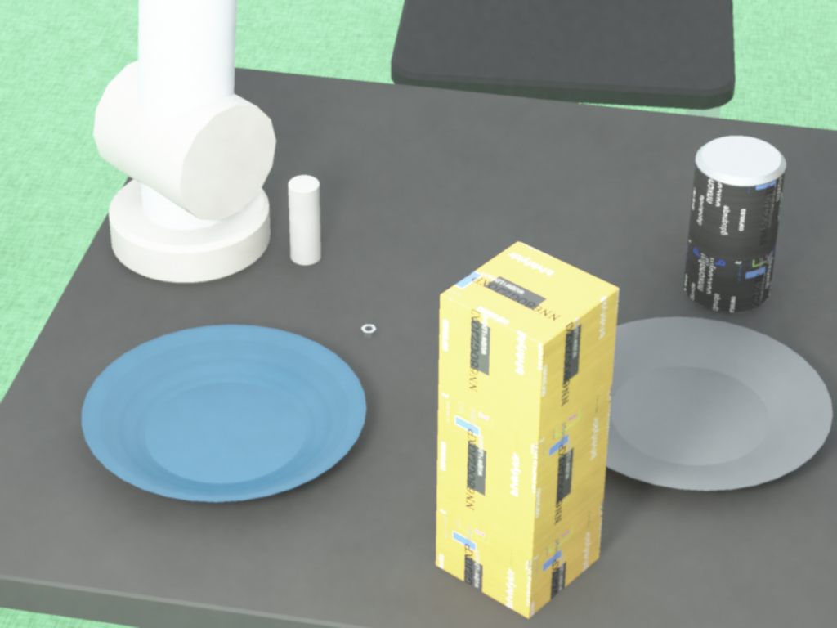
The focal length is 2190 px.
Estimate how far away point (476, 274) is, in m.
1.32
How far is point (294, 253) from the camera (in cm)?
170.3
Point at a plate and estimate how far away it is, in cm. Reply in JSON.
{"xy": [223, 413], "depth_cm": 155.0}
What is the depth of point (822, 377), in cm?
159.5
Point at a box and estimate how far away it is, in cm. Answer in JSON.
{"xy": [523, 425], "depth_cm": 130.6}
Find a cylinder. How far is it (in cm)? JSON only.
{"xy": [304, 220], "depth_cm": 168.1}
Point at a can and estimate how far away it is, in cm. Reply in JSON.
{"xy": [733, 224], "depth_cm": 160.6}
